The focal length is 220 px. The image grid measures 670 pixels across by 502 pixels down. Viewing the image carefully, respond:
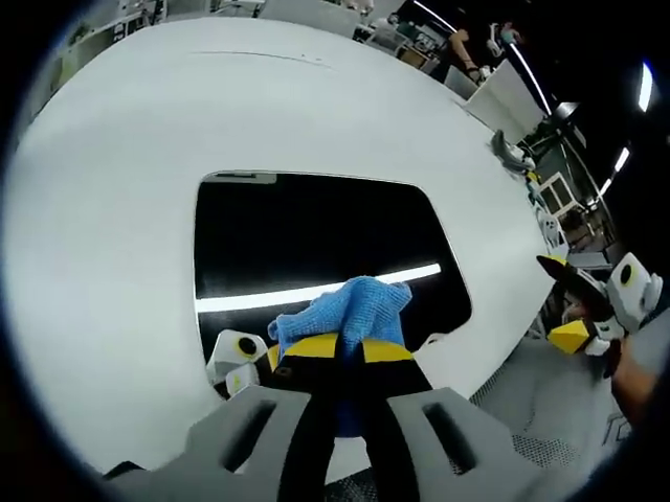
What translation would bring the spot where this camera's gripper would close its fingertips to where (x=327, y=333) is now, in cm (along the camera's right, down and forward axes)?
(-0.6, -0.4, -1.0)

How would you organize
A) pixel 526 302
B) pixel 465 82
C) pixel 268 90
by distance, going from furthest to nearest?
pixel 465 82
pixel 526 302
pixel 268 90

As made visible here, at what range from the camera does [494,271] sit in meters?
0.258

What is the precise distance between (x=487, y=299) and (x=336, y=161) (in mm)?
237

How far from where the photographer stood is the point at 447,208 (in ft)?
0.872

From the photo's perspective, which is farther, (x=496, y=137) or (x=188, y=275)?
(x=496, y=137)

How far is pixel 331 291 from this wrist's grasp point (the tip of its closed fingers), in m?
0.031

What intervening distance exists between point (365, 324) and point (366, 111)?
32.1cm

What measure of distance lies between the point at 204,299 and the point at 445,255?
0.217 metres

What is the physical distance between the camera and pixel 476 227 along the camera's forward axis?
283 mm

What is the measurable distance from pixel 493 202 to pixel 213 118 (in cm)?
48.4

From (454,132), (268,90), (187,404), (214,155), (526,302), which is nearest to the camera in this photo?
(187,404)

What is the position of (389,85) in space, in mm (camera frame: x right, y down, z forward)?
(120, -422, 456)

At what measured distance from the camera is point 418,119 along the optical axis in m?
0.389

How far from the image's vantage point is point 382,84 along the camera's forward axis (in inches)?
17.13

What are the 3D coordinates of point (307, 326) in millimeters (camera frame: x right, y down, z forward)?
(-19, 42, 112)

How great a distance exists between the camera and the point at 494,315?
0.722 feet

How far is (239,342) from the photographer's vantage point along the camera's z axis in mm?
106

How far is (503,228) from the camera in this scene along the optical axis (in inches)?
13.19

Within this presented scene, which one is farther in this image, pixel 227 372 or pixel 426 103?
pixel 426 103

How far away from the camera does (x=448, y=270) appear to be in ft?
0.683

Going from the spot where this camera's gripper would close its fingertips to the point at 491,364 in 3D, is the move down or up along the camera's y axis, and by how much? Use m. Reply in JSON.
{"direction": "down", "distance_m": 0.082}

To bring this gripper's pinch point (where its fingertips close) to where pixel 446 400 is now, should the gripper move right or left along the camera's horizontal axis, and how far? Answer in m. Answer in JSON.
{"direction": "right", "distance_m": 0.037}

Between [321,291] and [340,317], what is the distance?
0.031 m

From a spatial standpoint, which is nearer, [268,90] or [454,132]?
[268,90]

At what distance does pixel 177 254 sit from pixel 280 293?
74 millimetres

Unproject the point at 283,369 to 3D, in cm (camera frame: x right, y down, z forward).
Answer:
(-2.5, 5.0, 7.9)
